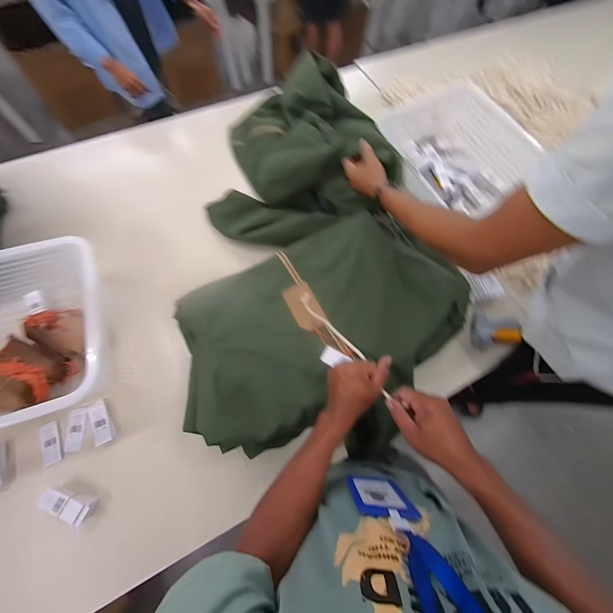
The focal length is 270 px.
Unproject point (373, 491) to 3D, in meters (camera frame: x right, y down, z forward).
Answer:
(0.085, 0.237, 0.349)

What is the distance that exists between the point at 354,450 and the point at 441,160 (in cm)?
88.2

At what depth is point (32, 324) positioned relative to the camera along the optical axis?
58.0 centimetres

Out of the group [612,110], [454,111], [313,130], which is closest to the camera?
[612,110]

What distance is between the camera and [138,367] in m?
0.643

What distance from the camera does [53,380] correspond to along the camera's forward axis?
1.910ft

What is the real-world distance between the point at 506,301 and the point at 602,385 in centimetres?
29.6

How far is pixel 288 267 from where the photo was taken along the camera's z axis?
1.991 feet

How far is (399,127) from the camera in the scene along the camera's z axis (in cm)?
94.0

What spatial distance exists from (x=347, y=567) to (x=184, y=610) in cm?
17.4

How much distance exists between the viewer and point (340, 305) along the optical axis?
55.9 cm

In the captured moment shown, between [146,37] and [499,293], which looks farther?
[146,37]

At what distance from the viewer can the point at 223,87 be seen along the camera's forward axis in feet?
6.677

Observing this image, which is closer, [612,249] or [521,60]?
[612,249]

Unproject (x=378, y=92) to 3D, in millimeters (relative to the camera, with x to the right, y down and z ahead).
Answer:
(272, -810, 1033)

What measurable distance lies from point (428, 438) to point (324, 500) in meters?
0.169

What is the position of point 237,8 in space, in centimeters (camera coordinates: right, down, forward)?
(-47.2, -203.6, 186.6)

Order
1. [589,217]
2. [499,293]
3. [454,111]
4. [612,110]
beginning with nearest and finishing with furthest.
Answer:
1. [612,110]
2. [589,217]
3. [499,293]
4. [454,111]

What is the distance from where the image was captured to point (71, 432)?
1.879ft

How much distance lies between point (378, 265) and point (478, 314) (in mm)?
334

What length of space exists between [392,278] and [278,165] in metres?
0.488

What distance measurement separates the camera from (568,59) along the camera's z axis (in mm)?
1088

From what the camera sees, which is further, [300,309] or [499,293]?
[499,293]
